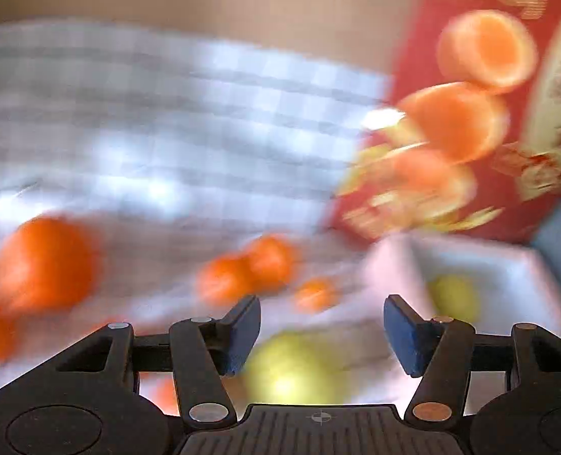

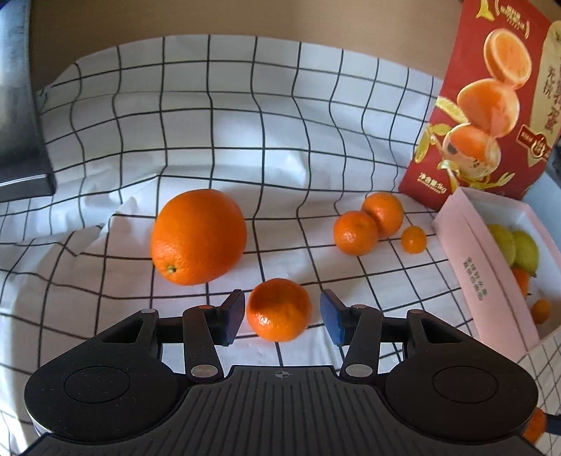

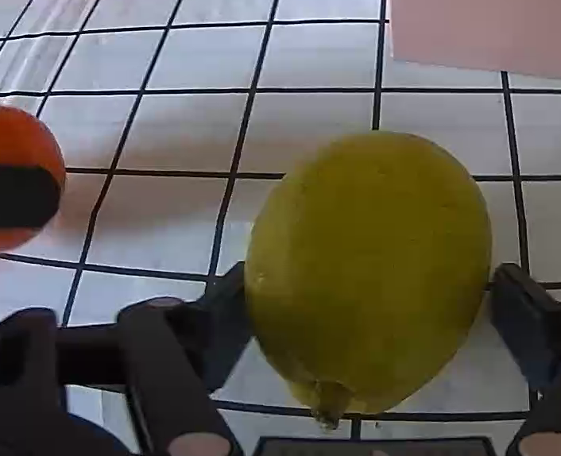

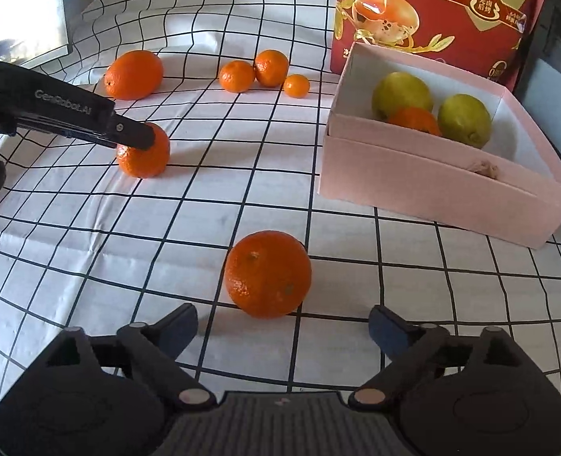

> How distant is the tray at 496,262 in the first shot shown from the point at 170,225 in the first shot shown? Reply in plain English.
I'd say 0.328 m.
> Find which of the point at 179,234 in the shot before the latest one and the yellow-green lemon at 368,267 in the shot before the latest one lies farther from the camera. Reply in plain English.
The point at 179,234 in the shot before the latest one is the farther one.
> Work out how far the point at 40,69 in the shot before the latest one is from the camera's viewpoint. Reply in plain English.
I'd say 0.252 m.
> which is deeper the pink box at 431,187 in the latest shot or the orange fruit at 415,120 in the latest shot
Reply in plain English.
The orange fruit, by depth.
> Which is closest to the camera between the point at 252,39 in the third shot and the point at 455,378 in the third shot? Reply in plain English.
Looks like the point at 455,378 in the third shot.
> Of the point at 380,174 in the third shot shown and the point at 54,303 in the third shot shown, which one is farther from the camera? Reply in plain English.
The point at 54,303 in the third shot shown is deeper.
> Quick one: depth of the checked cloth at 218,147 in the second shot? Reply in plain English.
Roughly 0.228 m.
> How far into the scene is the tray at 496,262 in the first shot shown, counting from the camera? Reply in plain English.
The camera is 0.359 m from the tray at 496,262 in the first shot shown.
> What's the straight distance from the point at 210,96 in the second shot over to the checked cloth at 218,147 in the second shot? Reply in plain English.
About 0.053 m apart.
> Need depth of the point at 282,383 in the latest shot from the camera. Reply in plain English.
About 0.133 m from the camera.
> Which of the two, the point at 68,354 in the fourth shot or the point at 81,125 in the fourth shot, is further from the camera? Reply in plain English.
The point at 81,125 in the fourth shot is deeper.
